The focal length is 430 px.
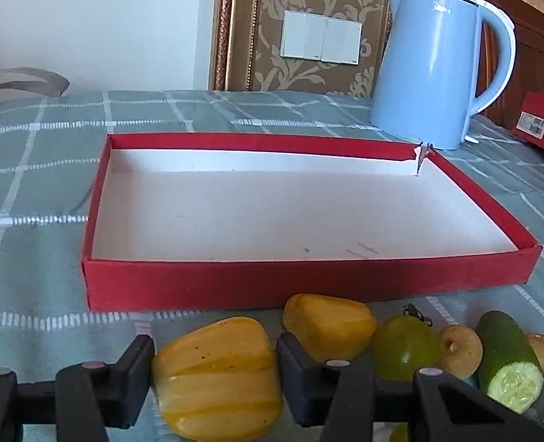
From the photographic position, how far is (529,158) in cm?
67.0

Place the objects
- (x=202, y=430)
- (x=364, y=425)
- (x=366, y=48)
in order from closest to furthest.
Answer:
(x=364, y=425)
(x=202, y=430)
(x=366, y=48)

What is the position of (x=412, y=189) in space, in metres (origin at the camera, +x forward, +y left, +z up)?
(0.407, -0.139, 0.032)

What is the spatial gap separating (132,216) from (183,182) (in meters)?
0.069

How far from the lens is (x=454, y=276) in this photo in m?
0.257

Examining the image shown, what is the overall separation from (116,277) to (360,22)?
778 millimetres

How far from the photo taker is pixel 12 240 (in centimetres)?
24.2

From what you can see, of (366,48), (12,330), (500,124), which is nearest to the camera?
(12,330)

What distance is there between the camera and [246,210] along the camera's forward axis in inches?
12.53

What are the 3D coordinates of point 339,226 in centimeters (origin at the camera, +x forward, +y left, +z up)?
(32.2, -5.1, -0.4)

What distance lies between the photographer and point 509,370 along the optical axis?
17.5 cm

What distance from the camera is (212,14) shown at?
675 mm

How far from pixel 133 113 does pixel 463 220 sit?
0.399m

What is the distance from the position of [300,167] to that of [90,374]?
323mm

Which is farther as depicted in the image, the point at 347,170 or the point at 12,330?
the point at 347,170

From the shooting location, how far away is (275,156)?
38.6cm

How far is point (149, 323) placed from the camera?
0.677 ft

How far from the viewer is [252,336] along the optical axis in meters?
0.139

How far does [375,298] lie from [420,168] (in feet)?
0.767

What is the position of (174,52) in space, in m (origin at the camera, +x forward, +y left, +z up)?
(0.757, 0.178, 0.324)

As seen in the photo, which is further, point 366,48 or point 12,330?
point 366,48

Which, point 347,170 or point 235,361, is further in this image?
point 347,170

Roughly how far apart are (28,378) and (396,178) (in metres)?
0.371
